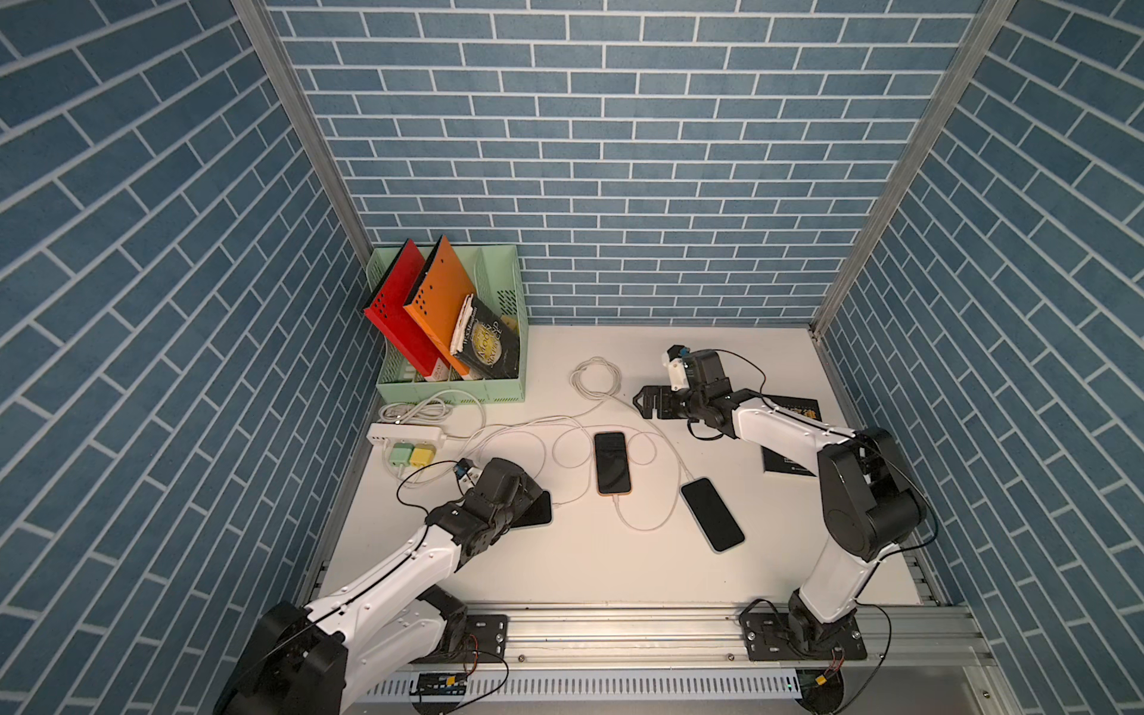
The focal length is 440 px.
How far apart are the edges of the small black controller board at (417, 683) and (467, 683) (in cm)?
8.6
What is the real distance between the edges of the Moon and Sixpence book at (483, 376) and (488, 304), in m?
0.167
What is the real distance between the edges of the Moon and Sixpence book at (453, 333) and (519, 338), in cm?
18.9
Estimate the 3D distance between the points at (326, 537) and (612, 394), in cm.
68.5
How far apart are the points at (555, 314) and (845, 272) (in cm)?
76.5
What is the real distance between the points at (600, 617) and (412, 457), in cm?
50.1
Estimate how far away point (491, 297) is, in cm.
113.2
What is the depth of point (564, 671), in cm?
73.1
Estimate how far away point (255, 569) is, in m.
0.729
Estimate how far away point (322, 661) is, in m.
0.400
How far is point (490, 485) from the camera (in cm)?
66.2
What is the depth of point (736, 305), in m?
1.223
